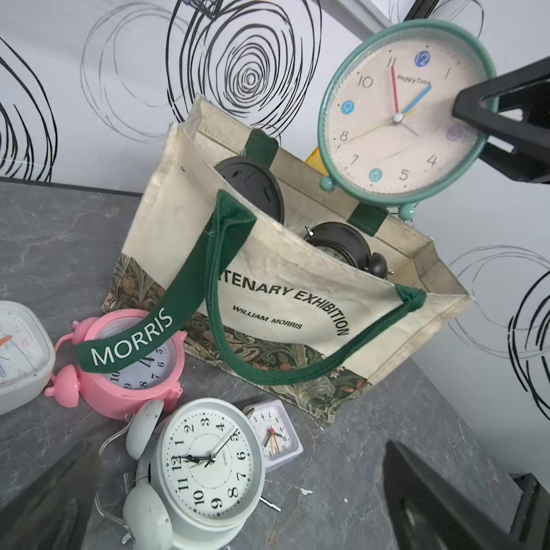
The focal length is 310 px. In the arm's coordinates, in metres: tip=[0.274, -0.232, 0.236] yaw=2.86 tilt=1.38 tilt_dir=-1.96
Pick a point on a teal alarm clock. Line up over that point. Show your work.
Teal alarm clock: at (395, 145)
Going straight down, the gripper lands: below the picture
Offset right in the picture ≈ 0.100 m
Offset up in the picture ≈ 0.208 m
Picture right, in the arm's axes = (cos(yaw), sin(yaw)) = (cos(2.86), sin(2.86)) = (-0.961, 0.278)
Picture up, in the arm's axes = (-sin(yaw), cos(yaw)) = (-0.278, -0.961)
Move = offset right × picture right + offset up × picture up = 0.100 × (-0.961, 0.278) + 0.208 × (-0.278, -0.961) = (-0.154, -0.172) m
New position = tip + move = (0.274, -0.232) + (-0.154, -0.172) = (0.120, -0.404) m
Length of the move = √((-0.154)² + (-0.172)²) = 0.231 m
Already lined up (within 0.02 m)? 0.231 ≥ 0.02, so no
